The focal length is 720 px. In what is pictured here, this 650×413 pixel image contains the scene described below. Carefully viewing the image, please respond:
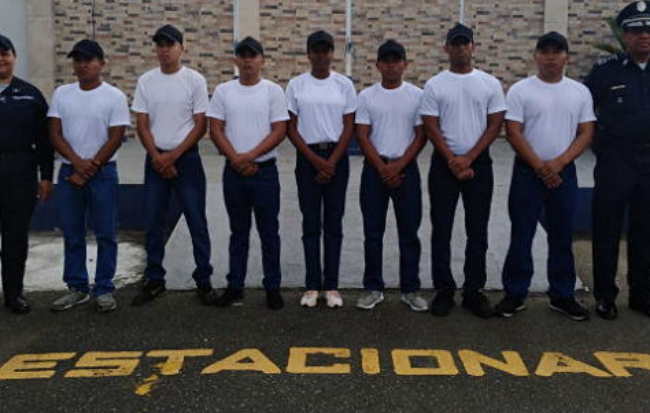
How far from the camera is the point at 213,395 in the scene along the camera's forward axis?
3.42 m

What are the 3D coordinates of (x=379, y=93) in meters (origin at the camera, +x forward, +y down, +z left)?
(4.65, -0.73, -0.35)

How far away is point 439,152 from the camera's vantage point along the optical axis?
451cm

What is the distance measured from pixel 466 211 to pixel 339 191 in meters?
0.84

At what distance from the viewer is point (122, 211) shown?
290 inches

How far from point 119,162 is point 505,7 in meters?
9.80

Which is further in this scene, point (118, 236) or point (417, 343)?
point (118, 236)

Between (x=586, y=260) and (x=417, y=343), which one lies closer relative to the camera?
(x=417, y=343)

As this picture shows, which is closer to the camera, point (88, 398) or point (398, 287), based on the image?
point (88, 398)

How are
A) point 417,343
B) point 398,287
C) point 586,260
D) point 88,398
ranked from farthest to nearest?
1. point 586,260
2. point 398,287
3. point 417,343
4. point 88,398

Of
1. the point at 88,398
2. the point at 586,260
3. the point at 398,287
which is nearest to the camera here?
the point at 88,398

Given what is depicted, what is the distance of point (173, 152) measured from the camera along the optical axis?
15.4 ft

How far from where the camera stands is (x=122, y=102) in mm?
4744

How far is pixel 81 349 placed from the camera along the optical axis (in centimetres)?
405

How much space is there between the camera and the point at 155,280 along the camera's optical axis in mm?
4934

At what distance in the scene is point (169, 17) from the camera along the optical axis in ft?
54.8

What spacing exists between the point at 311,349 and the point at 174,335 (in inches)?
33.0

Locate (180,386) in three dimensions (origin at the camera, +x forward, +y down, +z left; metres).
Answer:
(3.53, 0.87, 0.70)

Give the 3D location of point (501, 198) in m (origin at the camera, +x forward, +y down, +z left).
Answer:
(7.76, -0.09, -1.90)

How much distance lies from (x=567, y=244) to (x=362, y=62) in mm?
12920

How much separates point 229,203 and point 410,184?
1197mm

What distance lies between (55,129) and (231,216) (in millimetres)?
1272

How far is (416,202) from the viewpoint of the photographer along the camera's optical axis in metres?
4.71
